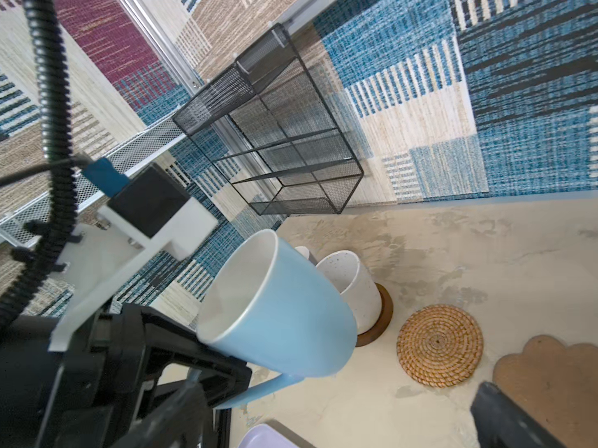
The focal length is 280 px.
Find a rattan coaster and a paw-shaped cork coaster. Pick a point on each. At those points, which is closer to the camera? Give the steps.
Rattan coaster: pixel (440, 338), depth ≈ 36.2 cm
Paw-shaped cork coaster: pixel (564, 384), depth ≈ 26.7 cm
Compare the depths: 26.7 < 36.2
Answer: paw-shaped cork coaster
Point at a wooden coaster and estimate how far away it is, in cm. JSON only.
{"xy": [366, 338], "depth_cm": 41.3}
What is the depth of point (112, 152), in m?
0.617
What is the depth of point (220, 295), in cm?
21.9
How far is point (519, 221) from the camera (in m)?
0.431
